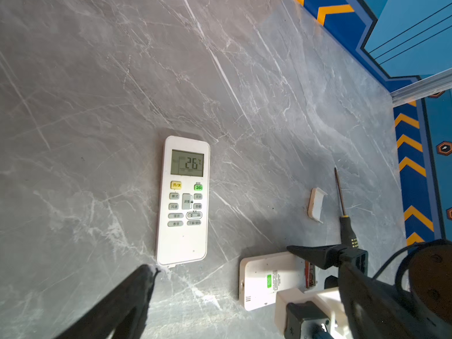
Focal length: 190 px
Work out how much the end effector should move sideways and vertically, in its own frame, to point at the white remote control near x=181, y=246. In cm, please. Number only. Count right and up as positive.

(-6.9, -8.2)

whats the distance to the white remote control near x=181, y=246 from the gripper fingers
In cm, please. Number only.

14.1

